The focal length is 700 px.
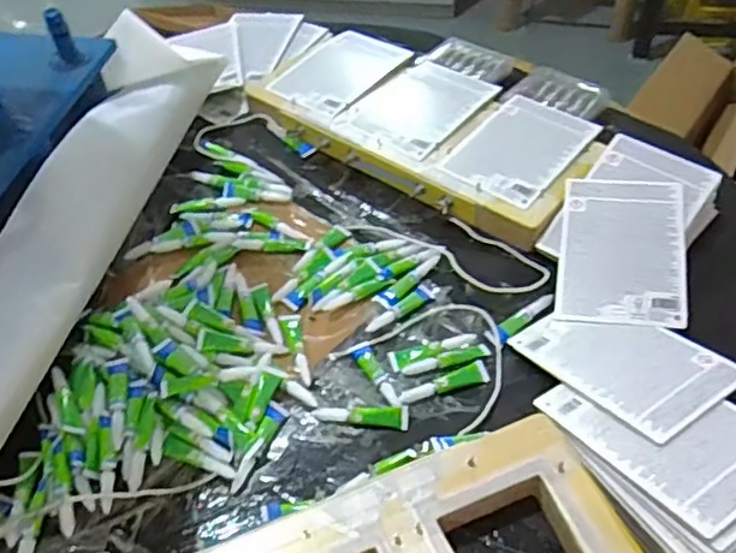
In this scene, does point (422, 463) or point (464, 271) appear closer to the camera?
point (422, 463)

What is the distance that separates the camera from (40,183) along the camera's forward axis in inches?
25.67

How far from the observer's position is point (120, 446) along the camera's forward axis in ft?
1.922

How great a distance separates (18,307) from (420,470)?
360mm

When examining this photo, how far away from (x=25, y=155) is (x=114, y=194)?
0.086 meters

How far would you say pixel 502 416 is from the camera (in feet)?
1.977

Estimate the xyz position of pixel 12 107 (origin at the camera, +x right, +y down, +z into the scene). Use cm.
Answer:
(-34.1, -16.2, 67.5)

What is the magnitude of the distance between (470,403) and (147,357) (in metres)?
0.290

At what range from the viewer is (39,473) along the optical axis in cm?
57.8

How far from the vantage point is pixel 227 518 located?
56.4 centimetres

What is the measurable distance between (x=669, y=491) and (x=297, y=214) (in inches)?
17.91

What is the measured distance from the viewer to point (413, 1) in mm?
2608

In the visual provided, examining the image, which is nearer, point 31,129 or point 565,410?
point 565,410

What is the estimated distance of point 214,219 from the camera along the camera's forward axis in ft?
2.510

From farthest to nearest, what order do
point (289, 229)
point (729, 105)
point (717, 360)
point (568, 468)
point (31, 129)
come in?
point (729, 105)
point (289, 229)
point (31, 129)
point (717, 360)
point (568, 468)

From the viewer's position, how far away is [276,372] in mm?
621

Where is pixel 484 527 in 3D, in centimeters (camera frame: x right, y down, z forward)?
(9.0, 19.4, 54.4)

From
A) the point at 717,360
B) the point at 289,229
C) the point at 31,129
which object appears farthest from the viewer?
the point at 289,229

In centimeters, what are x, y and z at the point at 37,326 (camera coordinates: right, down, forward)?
(-27.8, 4.2, 59.2)

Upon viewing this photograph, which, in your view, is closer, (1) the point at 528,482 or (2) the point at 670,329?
(1) the point at 528,482

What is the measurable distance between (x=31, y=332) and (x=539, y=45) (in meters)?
2.356

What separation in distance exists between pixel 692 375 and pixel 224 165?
0.555 m

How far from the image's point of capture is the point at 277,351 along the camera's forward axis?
2.096 ft
